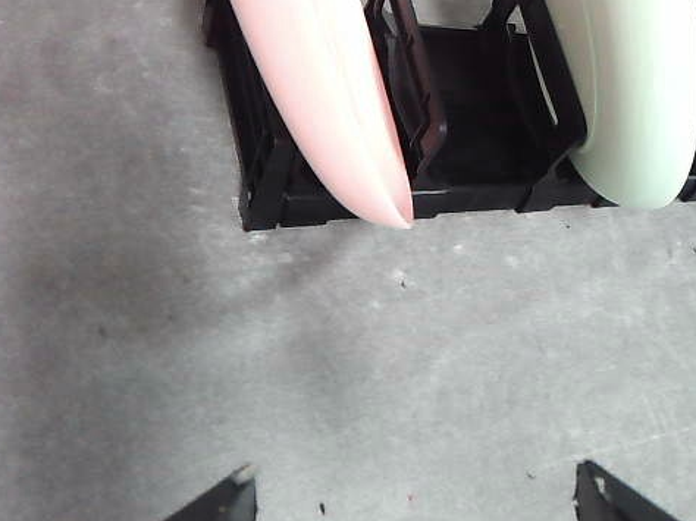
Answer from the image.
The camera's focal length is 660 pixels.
Query: How far is the rack at (466,119) beyond where the jaws currently end, along the gripper axis? Use m.
Result: Approximately 0.303 m.
Query: Report the horizontal and vertical correction that brings the gripper in line with the rack at (466,119). Use m.
Result: You'd go 0.027 m to the right and 0.047 m up.
